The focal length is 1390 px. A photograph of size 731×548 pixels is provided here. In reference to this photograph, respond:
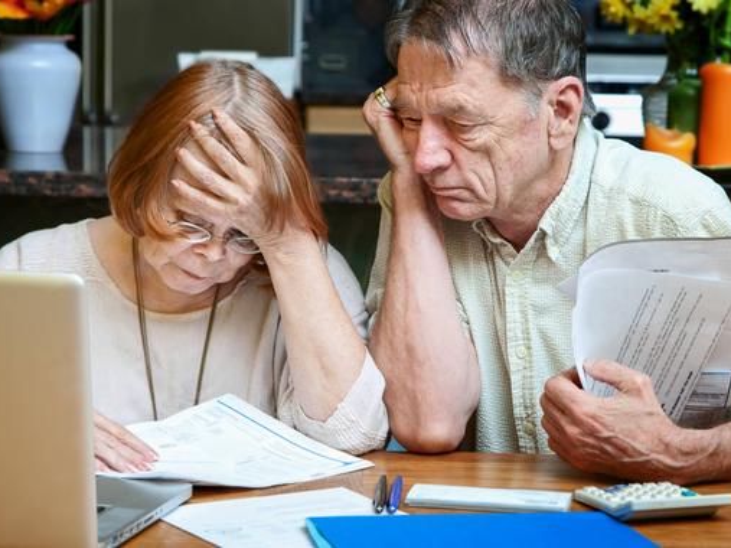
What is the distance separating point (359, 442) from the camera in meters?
1.68

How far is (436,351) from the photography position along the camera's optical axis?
1.78 metres

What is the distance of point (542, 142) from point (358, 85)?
3.61 meters

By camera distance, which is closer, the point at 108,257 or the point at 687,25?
the point at 108,257

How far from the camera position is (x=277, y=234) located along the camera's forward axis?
170 cm

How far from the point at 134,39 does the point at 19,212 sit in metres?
2.53

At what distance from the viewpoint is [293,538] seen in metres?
1.37

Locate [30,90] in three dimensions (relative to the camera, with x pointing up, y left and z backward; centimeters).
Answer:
(39, 70, -295)

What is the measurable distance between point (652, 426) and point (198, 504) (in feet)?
1.66

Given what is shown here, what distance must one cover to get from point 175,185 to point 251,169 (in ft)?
0.30

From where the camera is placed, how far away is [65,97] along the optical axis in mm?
3001

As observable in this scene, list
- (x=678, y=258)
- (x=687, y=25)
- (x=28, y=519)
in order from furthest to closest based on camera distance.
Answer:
(x=687, y=25) > (x=678, y=258) > (x=28, y=519)

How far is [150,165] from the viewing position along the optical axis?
170cm

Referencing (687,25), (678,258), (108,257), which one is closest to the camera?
(678,258)

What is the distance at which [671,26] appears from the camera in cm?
260

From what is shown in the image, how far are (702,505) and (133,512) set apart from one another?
1.90 ft

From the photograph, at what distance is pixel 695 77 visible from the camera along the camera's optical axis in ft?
8.79

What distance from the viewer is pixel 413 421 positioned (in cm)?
173

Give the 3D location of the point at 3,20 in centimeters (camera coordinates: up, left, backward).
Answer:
(53, 76, -294)

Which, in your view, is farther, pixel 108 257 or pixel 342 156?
pixel 342 156

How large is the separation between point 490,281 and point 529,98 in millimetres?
285

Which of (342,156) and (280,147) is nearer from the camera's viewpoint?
(280,147)

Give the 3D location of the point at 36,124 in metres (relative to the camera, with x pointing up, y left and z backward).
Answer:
(0.31, 0.69, -2.96)
